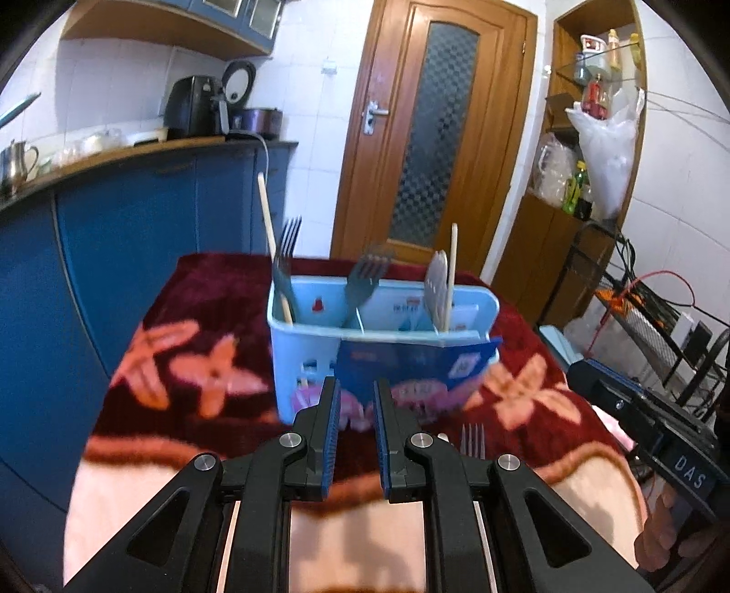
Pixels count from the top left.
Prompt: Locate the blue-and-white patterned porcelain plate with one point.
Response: No blue-and-white patterned porcelain plate in view.

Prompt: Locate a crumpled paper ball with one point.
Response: Crumpled paper ball not visible.

